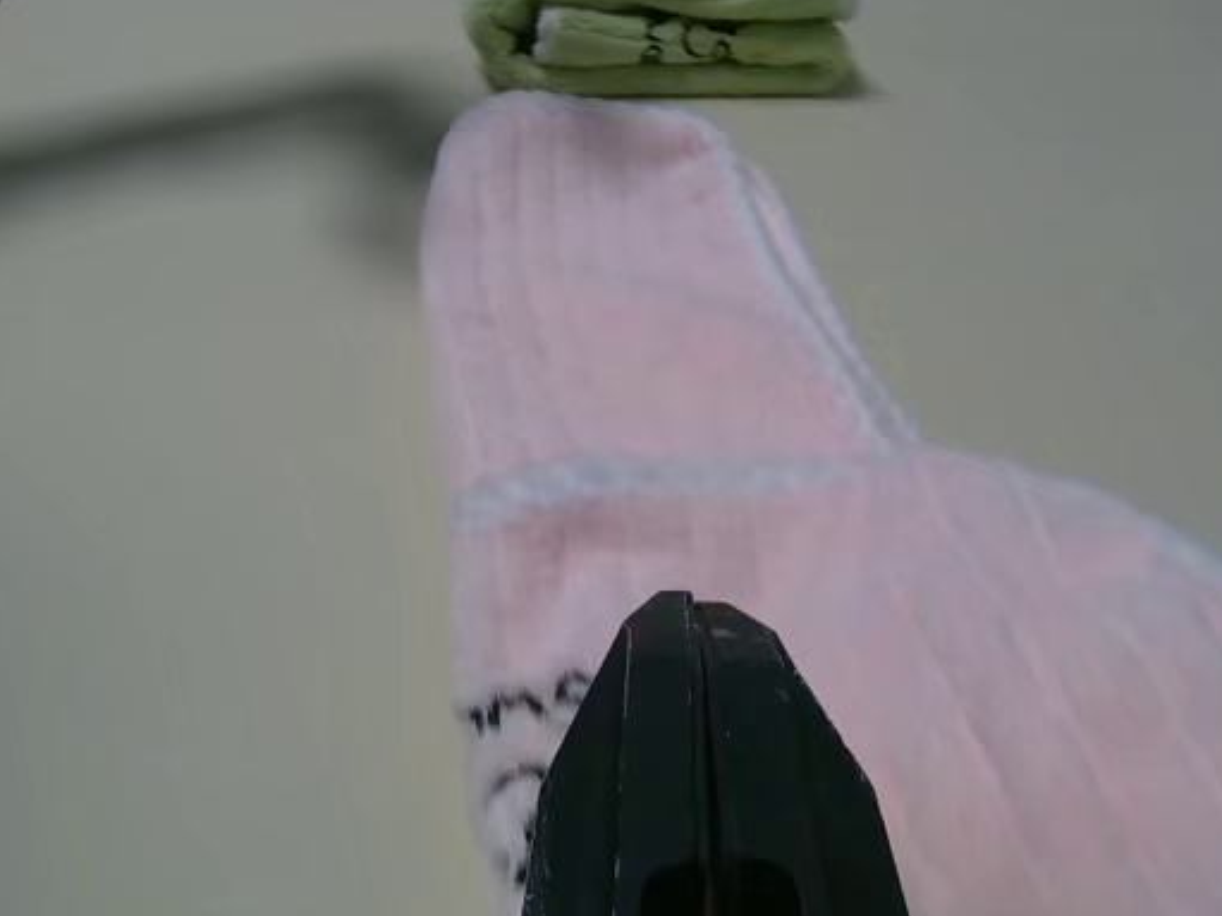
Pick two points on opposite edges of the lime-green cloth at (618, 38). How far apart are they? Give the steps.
Physical span ≈ 16.6 cm
Edges: (472, 38), (842, 38)
Apparent span = 842 - 472 = 370 px
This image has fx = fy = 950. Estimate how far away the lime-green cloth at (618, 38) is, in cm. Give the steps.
Distance from the camera = focal length · physical span / apparent span = 950 · 16.6 / 370 = 42.6 cm
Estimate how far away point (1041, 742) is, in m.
0.130
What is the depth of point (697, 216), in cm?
32.7
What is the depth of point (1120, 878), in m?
0.115
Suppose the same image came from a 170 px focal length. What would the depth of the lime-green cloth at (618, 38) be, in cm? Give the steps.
Distance from the camera = focal length · physical span / apparent span = 170 · 16.6 / 370 = 7.6 cm
